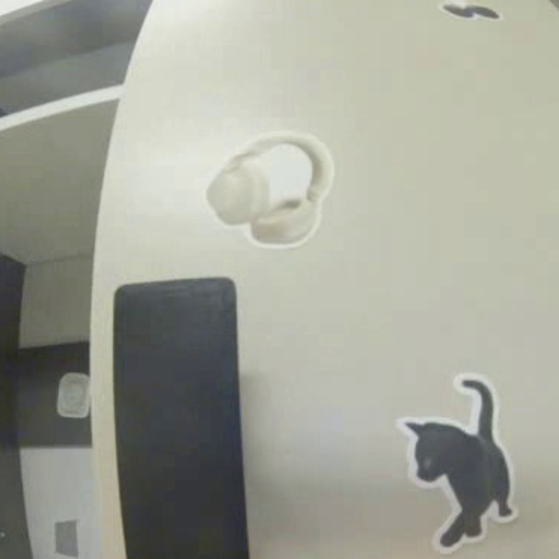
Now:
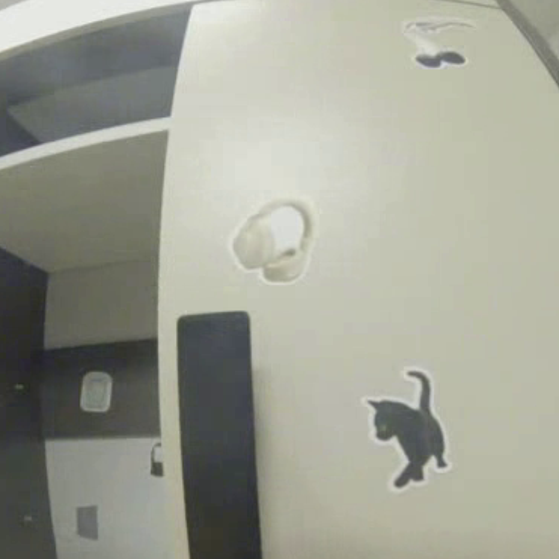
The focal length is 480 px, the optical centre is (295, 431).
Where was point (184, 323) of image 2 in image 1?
[131, 290]
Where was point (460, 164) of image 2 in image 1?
[498, 113]
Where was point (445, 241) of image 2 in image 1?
[488, 199]
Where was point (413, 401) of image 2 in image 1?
[456, 407]
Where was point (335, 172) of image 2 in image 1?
[344, 114]
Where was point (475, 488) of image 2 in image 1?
[533, 523]
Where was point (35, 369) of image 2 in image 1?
[8, 371]
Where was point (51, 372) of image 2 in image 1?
[26, 374]
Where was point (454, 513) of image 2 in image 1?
[505, 555]
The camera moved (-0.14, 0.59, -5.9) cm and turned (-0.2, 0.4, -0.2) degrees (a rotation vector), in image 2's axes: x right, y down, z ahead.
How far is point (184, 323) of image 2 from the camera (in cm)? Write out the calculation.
Same point in image 1: (131, 290)
Lens distortion: too large to triangulate
Estimated depth ~ 17.5 cm
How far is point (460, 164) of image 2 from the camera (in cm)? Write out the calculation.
Same point in image 1: (498, 113)
Lens distortion: too large to triangulate
Estimated depth ~ 20.5 cm
